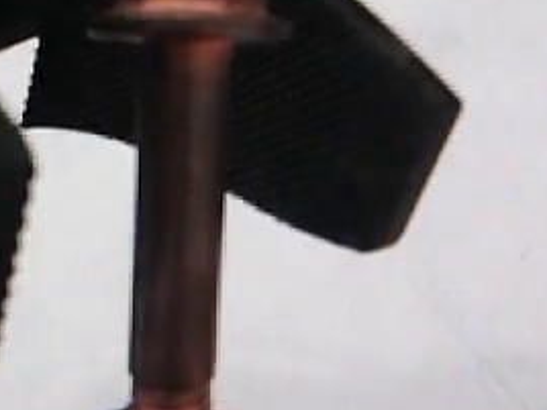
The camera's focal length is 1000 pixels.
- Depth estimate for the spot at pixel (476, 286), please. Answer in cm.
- Approx. 47.0 cm
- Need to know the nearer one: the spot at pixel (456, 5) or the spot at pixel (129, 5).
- The spot at pixel (129, 5)
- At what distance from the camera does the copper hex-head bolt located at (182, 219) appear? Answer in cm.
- Approx. 9.4 cm
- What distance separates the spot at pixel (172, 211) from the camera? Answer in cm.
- Approx. 9.4 cm
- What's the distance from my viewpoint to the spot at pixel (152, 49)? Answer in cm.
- Approx. 9.0 cm
